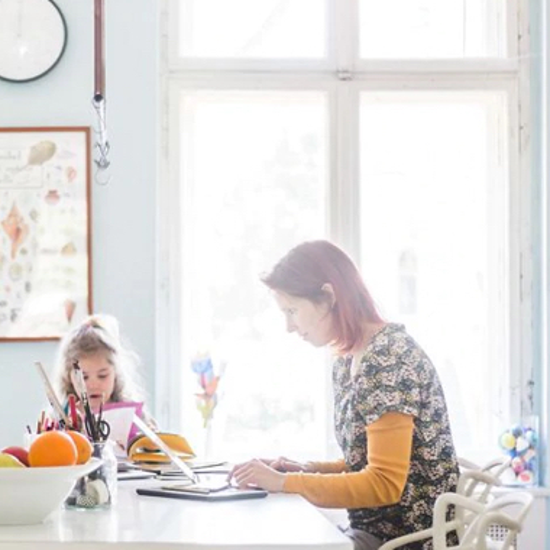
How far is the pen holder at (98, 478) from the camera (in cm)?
247.3
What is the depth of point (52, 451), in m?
2.227
